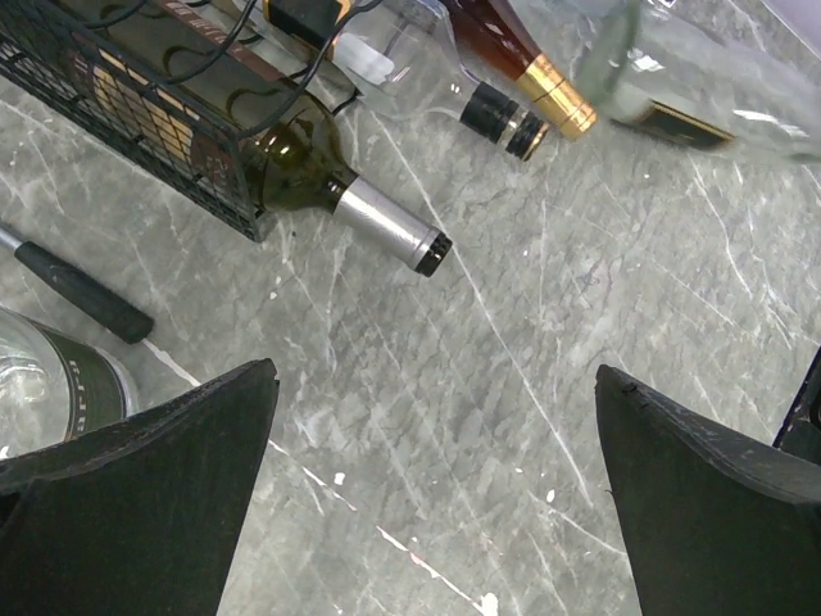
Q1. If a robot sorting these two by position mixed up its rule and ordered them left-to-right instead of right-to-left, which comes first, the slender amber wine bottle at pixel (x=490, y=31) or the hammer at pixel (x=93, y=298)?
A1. the hammer

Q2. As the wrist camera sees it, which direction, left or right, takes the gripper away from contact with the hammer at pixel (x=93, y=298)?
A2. right

